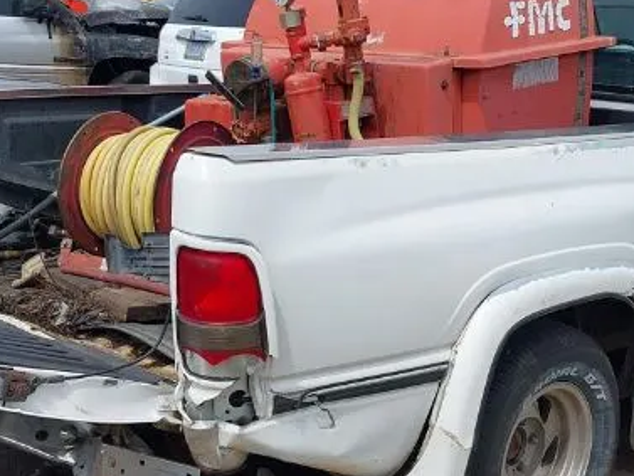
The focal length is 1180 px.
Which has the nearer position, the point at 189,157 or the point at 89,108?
the point at 189,157

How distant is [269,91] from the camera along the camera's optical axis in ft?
12.3

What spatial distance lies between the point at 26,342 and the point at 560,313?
1.58m

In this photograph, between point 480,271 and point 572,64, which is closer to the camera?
point 480,271

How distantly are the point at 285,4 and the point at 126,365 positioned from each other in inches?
50.5

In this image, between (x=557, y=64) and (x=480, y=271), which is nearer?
(x=480, y=271)

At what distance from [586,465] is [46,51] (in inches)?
376

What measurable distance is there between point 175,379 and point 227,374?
384 mm

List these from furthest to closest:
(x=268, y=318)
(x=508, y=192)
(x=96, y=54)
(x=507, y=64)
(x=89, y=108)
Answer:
(x=96, y=54), (x=89, y=108), (x=507, y=64), (x=508, y=192), (x=268, y=318)

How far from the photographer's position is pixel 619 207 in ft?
11.7

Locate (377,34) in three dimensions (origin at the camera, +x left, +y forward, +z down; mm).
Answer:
(-206, 4012, -690)

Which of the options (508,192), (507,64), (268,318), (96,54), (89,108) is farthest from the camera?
(96,54)

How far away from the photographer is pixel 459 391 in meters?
3.10

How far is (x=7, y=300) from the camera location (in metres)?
3.83

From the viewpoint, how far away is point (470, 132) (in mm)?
3790

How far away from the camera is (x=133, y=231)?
12.4ft

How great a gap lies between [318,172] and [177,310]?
46 cm

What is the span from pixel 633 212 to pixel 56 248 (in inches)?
85.7

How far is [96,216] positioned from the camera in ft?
12.8

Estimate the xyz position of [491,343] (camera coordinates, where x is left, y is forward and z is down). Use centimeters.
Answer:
(-47, 313, 28)

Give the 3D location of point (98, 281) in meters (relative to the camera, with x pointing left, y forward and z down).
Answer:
(0.71, 3.91, 0.14)

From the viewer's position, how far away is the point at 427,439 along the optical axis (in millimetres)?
3138

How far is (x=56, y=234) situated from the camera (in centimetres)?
454
